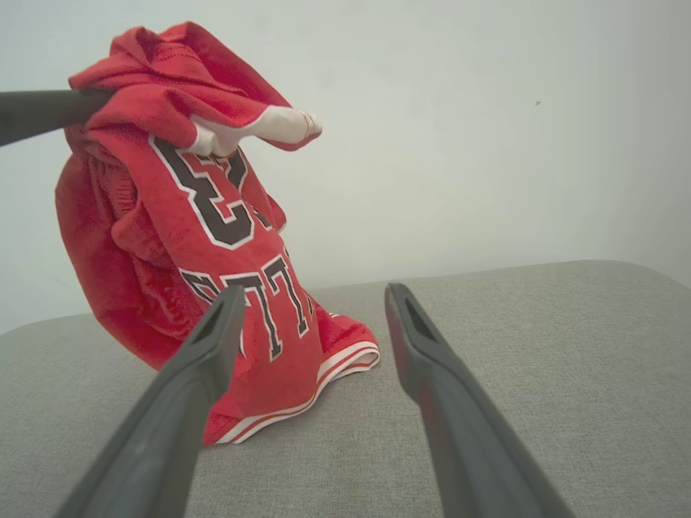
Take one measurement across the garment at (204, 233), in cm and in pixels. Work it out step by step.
Physical size ~ 28.1 cm
Opposite edges: (152, 32), (256, 430)
Size in the image = sqrt((256 - 152)**2 + (430 - 32)**2) = 411 px
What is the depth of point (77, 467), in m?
0.30
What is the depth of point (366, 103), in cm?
56.7
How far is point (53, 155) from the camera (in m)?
0.67
